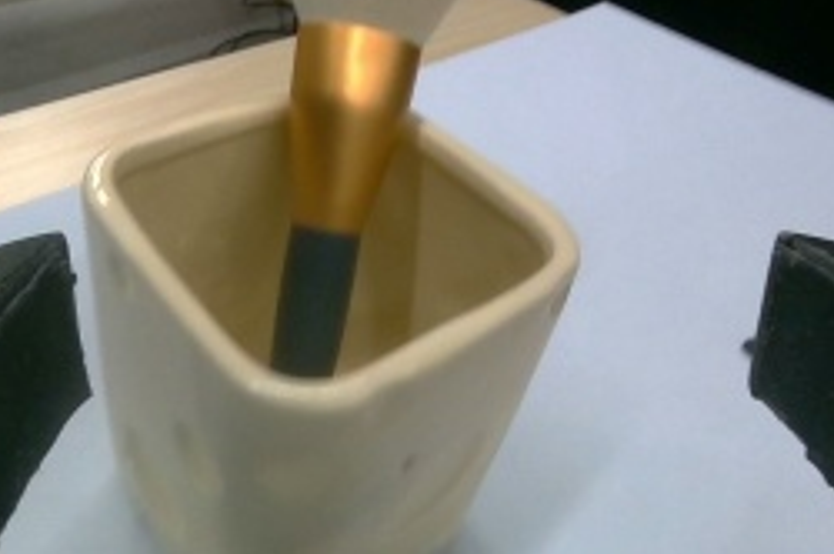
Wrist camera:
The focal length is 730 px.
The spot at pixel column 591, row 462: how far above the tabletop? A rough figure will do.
About 0 centimetres
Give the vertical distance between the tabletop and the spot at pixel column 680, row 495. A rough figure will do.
About 0 centimetres
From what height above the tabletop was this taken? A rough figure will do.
About 20 centimetres
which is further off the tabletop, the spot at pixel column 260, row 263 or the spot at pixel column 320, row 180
The spot at pixel column 320, row 180
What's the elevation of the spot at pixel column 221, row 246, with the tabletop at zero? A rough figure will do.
About 7 centimetres
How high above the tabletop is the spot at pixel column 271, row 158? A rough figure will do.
About 9 centimetres
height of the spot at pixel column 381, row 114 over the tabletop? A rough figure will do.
About 12 centimetres
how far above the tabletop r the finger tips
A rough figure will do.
About 12 centimetres
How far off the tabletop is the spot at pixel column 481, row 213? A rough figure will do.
About 10 centimetres
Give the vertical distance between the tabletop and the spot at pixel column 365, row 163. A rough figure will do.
About 11 centimetres
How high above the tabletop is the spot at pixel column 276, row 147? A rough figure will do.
About 10 centimetres
